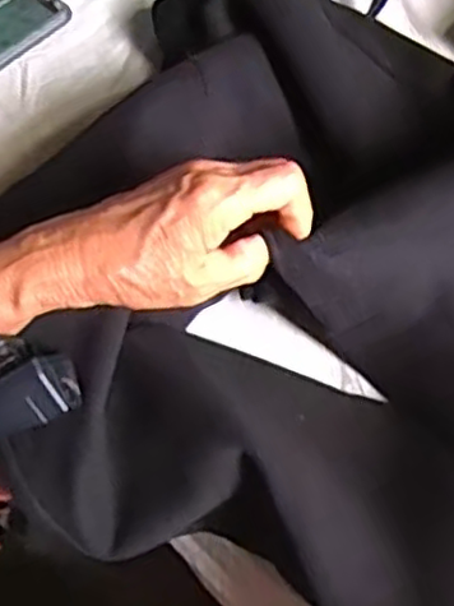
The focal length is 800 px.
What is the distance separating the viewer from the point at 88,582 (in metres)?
0.900

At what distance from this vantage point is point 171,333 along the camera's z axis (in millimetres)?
454

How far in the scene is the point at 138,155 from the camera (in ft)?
1.596

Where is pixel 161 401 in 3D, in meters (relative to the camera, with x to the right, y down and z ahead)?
(-0.032, 0.048, 0.426)

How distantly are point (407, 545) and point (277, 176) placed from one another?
0.223m

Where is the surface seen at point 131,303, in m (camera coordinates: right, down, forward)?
(-0.043, -0.001, 0.387)

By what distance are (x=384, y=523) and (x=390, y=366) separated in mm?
86

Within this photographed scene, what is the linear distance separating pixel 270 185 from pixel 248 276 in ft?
0.157

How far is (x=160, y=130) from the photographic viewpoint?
19.27 inches

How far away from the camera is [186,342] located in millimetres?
453

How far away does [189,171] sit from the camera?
1.246ft

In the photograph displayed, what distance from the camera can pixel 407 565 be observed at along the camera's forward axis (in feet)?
1.511

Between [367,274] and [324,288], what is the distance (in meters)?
0.027

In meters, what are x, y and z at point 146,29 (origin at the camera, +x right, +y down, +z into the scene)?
(-0.062, -0.207, 0.599)

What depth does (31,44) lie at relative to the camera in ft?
2.020

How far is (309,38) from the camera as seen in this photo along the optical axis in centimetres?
53.0

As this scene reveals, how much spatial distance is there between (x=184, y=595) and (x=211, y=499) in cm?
49.1
